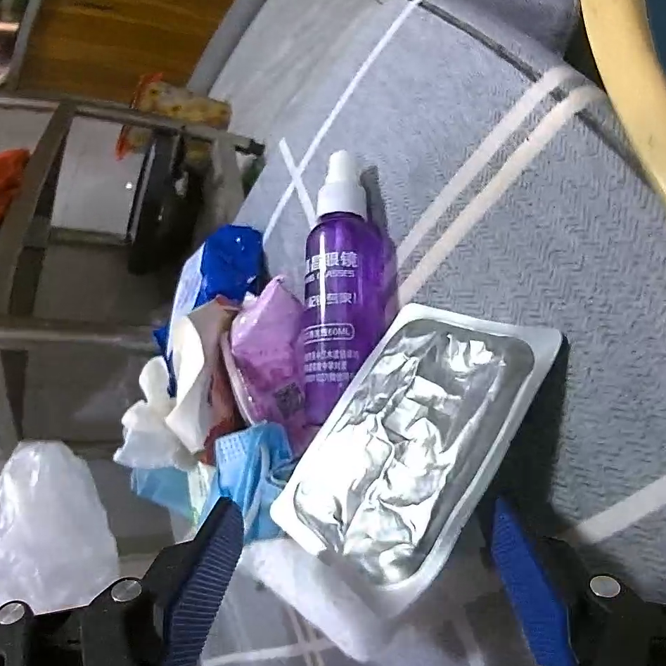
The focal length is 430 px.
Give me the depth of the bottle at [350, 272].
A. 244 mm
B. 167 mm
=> B. 167 mm
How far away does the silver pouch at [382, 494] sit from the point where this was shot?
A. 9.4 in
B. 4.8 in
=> B. 4.8 in
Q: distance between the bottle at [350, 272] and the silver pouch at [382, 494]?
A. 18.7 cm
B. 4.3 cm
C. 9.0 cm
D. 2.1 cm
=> C. 9.0 cm
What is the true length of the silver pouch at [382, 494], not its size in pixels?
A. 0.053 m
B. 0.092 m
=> B. 0.092 m
